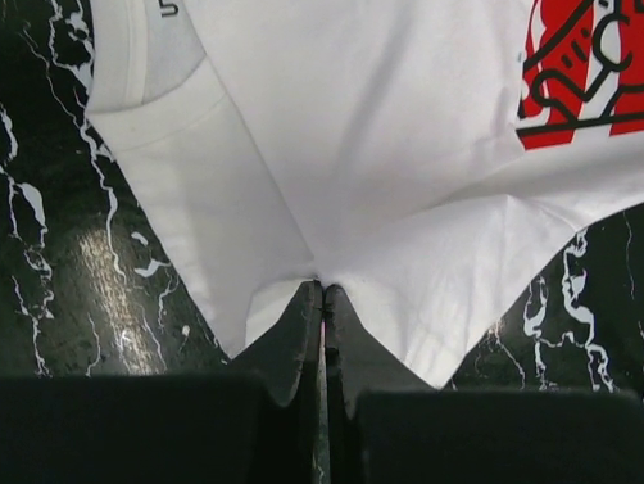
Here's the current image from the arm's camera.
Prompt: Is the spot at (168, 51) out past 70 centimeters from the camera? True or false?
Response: False

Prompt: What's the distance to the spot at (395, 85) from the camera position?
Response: 33.2 centimeters

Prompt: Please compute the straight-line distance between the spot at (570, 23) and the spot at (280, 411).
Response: 40.2 centimeters

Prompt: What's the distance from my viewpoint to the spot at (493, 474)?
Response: 3.1 centimeters

